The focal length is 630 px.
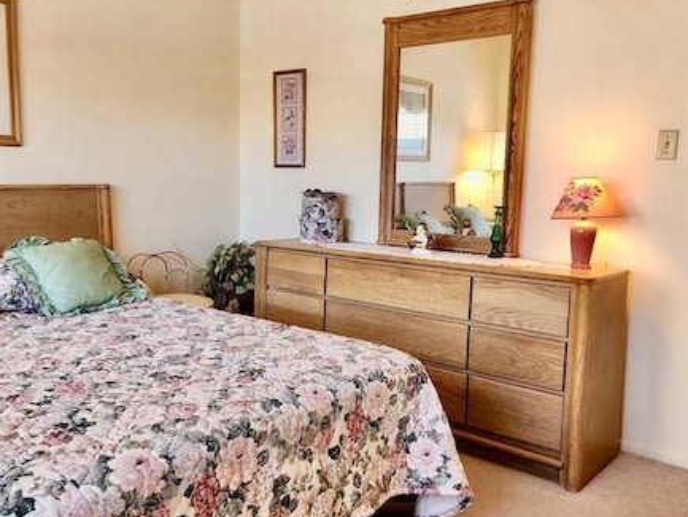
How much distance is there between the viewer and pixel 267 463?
1578 millimetres

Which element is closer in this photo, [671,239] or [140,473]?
[140,473]

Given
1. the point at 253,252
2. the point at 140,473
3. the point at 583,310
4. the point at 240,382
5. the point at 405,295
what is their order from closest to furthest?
the point at 140,473
the point at 240,382
the point at 583,310
the point at 405,295
the point at 253,252

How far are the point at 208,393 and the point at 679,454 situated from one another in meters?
2.10

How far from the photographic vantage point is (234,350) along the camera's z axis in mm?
2115

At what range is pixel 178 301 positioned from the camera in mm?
3062

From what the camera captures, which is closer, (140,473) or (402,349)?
(140,473)

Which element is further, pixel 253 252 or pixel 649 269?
pixel 253 252

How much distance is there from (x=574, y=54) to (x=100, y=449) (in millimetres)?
2492

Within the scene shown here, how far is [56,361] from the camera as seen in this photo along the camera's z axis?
1.97 metres

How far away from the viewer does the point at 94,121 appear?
3303 mm

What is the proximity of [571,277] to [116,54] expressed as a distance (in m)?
2.57

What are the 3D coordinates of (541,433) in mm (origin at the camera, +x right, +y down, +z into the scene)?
(784, 697, 2559)

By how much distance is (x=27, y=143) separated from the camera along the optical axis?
3028 mm

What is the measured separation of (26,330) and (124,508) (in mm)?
1337

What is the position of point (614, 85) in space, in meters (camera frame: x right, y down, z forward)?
(1.15, -0.74, 2.72)

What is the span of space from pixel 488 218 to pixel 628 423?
1.10 metres

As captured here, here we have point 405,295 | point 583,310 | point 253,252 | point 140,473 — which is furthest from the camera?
point 253,252

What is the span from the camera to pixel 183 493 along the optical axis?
1.37m

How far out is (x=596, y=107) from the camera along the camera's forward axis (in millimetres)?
2775

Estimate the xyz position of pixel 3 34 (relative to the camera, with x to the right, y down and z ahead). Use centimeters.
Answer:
(-158, -104, 287)

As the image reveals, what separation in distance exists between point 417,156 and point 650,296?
128 cm

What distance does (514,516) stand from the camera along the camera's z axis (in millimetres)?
2307
